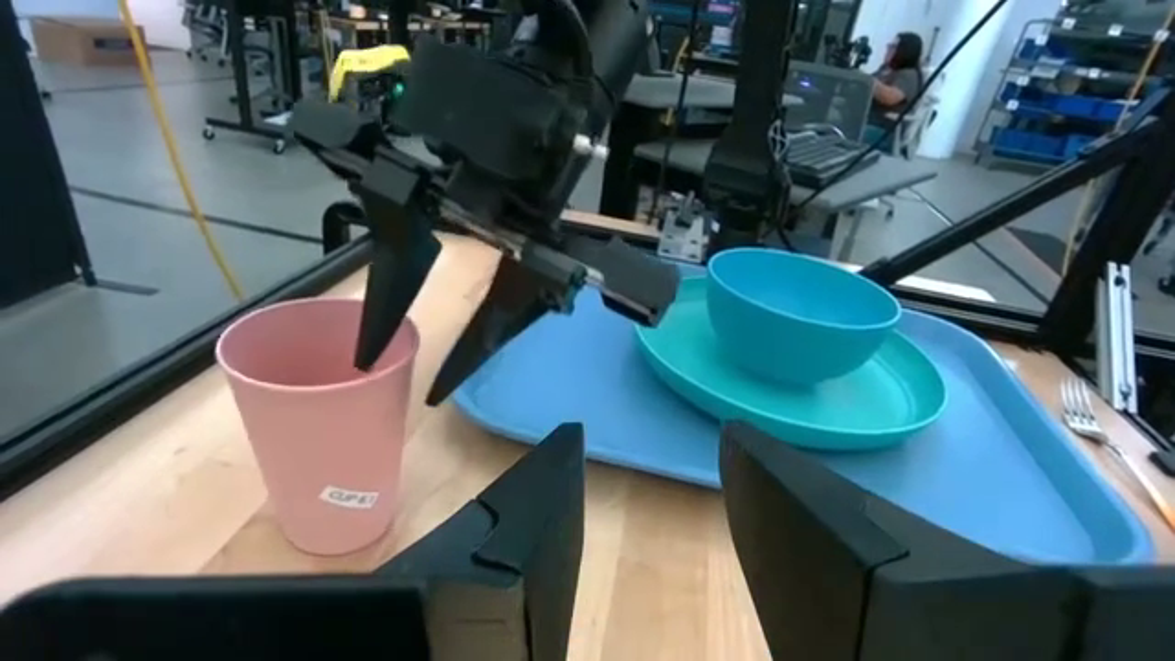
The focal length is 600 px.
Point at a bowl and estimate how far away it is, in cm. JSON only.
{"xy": [781, 291], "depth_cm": 53.2}
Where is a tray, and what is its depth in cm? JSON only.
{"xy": [988, 474], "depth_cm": 42.3}
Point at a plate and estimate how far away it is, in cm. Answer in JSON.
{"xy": [867, 410], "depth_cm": 46.7}
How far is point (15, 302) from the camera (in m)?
2.011
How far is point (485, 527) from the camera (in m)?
0.068
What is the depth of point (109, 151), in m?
3.547
